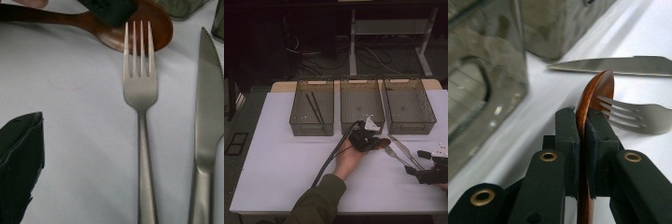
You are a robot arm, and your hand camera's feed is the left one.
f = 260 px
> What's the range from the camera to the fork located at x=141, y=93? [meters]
0.175 meters
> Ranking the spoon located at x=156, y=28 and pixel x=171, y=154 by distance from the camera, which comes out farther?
the spoon located at x=156, y=28
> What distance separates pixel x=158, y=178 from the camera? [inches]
5.5 inches
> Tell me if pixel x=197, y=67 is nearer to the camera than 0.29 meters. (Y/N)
Y
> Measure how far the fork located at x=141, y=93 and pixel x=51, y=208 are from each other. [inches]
3.6 inches
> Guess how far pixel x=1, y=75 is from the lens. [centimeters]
20.0 centimeters
